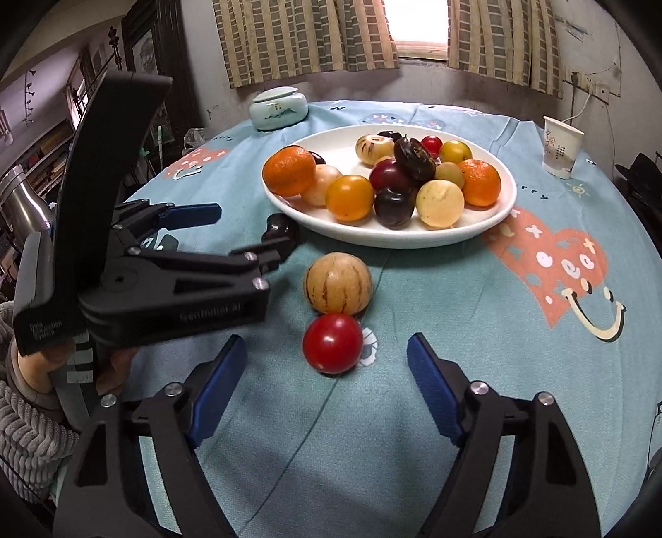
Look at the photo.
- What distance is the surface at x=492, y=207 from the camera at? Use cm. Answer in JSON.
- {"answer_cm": 19.0}
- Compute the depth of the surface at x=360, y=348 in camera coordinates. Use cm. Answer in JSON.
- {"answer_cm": 12.3}
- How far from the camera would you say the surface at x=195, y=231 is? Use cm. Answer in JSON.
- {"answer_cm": 24.8}
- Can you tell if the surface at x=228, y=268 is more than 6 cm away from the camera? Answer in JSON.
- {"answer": true}
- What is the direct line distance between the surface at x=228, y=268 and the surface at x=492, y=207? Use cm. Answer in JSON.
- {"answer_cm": 21.7}
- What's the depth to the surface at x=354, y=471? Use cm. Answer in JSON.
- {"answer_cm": 9.3}
